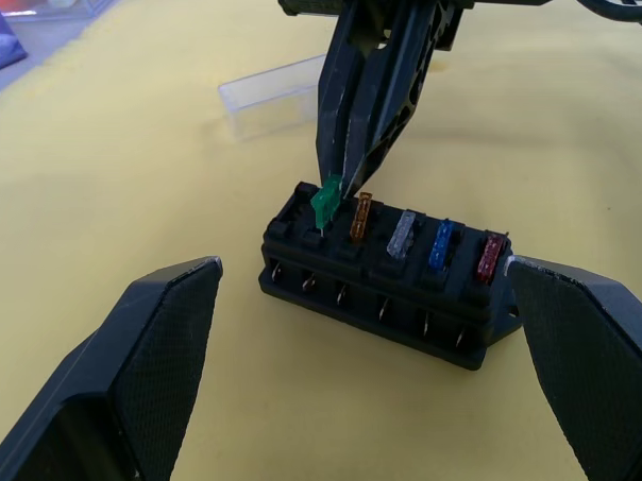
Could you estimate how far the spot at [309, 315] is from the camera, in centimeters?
about 17.7 cm

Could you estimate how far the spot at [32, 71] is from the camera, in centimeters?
about 38.0 cm

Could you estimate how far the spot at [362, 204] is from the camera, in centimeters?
about 16.2 cm

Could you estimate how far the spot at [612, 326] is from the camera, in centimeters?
about 6.6 cm

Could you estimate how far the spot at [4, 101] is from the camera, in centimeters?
about 34.3 cm

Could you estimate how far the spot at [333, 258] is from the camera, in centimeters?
about 16.1 cm

